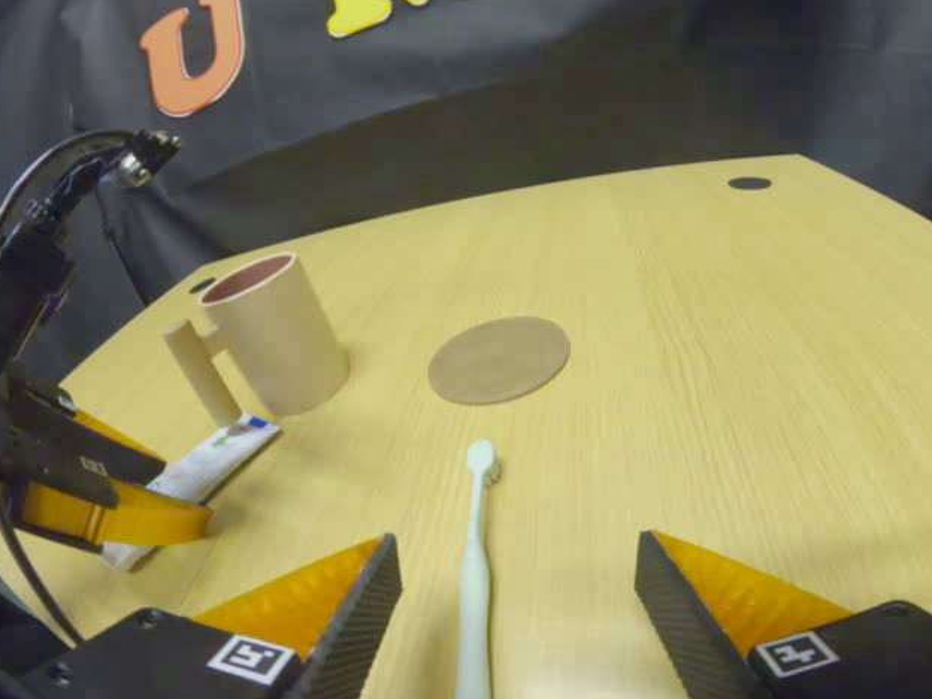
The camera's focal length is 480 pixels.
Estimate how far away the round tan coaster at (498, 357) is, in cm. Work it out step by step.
Real size ≈ 9.0 cm
Opposite edges: (430, 383), (566, 338)
Size in the image = √((566 − 430)² + (383 − 338)²) = 143 px
Distance from the camera = focal length × real size / size in the image = 480 × 9.0 / 143 = 30.2 cm
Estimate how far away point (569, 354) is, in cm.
28.4
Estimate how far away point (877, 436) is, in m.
0.17
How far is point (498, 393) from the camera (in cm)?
26.4
